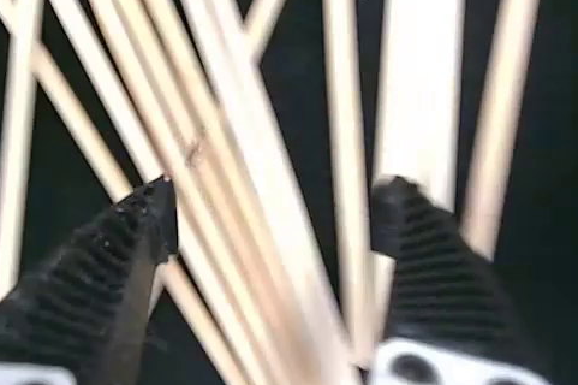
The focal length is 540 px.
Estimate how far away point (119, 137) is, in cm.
15.7
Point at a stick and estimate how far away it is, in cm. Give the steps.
Pixel: (508, 60)
Opposite edges: (493, 43), (529, 50)
Apparent size = sqrt((529 - 493)^2 + (50 - 43)^2) = 37 px
Real size ≈ 1.1 cm
Distance from the camera = focal length * real size / apparent size = 540 * 1.1 / 37 = 16.1 cm
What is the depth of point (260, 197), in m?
0.16
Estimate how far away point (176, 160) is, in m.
0.16
